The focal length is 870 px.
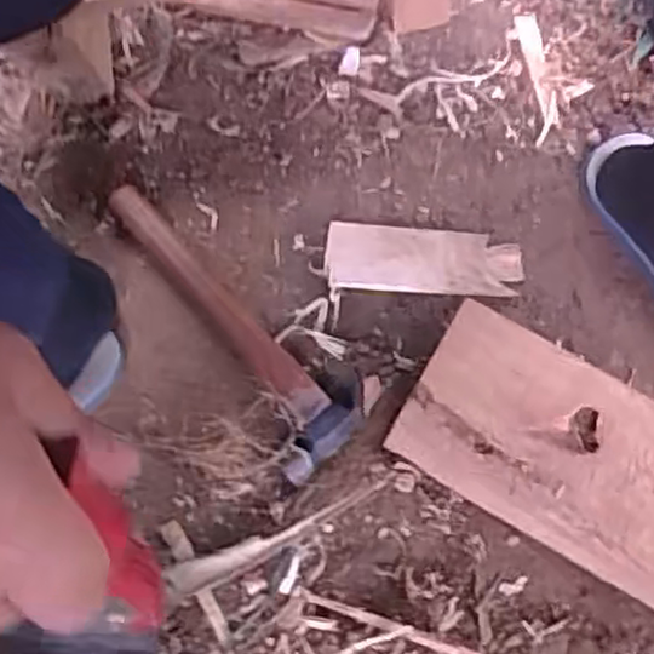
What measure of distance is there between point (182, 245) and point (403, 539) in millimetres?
292

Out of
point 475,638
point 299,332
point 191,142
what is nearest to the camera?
point 475,638

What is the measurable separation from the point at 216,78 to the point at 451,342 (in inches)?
13.74

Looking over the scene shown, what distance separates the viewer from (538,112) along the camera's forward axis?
0.757 metres

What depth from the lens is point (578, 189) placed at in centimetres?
74.0

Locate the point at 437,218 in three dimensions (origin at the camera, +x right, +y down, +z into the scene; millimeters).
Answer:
(94, -92, 733)

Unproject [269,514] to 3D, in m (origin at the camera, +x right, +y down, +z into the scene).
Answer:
(-0.042, 0.136, 0.635)

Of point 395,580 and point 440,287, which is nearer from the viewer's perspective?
point 395,580

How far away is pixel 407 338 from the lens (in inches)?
27.30

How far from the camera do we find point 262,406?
2.195 ft

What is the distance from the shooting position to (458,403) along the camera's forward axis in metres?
0.604

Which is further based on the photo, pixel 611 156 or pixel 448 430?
pixel 611 156

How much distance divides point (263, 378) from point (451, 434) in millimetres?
157

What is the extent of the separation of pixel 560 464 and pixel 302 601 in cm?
20.0

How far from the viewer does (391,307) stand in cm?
70.3

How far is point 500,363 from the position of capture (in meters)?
0.613

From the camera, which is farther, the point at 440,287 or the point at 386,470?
the point at 440,287

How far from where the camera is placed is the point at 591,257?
2.361 feet

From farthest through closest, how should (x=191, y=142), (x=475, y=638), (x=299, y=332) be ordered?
(x=191, y=142)
(x=299, y=332)
(x=475, y=638)

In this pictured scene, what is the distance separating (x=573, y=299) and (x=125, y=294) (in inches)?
14.32

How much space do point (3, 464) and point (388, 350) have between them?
0.501m

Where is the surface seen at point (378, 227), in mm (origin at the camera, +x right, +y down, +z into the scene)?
(42, -82, 714)

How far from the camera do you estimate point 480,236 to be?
2.345 ft
